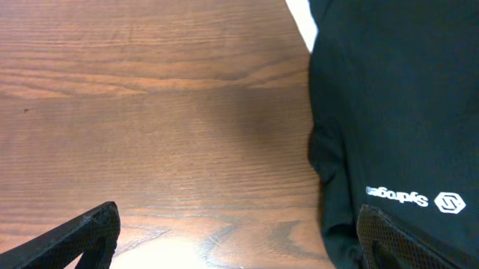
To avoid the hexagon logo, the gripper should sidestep left.
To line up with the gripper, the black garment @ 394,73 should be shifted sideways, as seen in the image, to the left.
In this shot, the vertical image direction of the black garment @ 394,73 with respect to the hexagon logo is up.
